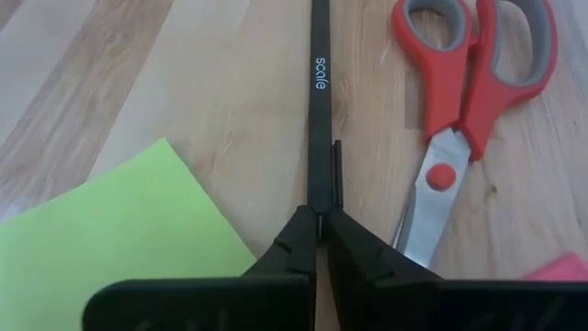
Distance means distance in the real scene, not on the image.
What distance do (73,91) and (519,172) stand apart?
20.5 cm

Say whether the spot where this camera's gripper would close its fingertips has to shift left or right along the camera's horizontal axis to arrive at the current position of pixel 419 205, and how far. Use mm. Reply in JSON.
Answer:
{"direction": "right", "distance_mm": 36}

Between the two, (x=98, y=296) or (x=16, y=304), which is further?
(x=16, y=304)

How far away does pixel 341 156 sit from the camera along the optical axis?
12.4cm

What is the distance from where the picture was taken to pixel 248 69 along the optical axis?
0.15 meters

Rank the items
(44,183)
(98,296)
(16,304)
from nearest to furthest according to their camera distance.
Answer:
(98,296), (16,304), (44,183)

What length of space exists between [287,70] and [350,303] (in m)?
0.11

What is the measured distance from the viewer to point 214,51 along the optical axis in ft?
0.50

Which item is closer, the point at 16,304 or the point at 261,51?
the point at 16,304

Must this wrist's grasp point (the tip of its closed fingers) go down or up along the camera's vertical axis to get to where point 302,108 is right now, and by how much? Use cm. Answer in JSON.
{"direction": "up", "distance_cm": 4.5}

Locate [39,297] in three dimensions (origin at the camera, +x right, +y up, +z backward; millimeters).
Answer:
(-83, -42, -96)

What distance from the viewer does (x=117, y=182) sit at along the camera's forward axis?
11.7cm

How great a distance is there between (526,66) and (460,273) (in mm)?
103

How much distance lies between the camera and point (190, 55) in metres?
0.15

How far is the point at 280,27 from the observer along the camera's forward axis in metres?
0.16

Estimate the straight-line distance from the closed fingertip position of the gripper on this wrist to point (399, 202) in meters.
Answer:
0.03

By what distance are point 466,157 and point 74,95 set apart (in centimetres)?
18.0

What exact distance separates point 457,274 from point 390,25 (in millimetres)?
124

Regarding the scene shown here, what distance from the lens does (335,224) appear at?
88 mm

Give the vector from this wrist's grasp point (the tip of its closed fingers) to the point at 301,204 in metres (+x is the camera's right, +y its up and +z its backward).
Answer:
(-0.008, 0.004, -0.008)

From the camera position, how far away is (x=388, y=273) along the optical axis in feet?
0.20

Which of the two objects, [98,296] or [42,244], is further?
[42,244]

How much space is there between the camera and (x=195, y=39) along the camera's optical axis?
15.6cm

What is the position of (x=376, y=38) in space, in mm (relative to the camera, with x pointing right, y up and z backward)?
(41, 66, -152)

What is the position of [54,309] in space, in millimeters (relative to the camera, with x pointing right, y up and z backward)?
(-77, -45, -94)

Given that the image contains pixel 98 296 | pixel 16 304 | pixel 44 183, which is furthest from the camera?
pixel 44 183

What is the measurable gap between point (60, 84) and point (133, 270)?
0.357 feet
